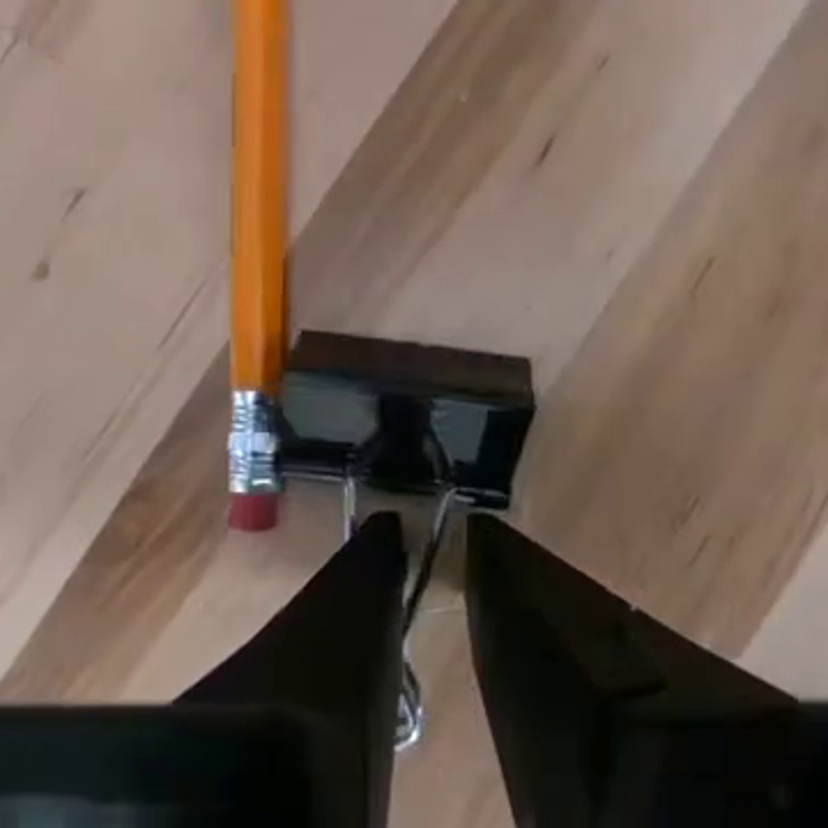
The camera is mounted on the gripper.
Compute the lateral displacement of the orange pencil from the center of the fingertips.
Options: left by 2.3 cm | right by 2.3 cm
left by 2.3 cm
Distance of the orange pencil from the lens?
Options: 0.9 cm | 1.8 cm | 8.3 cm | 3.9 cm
8.3 cm
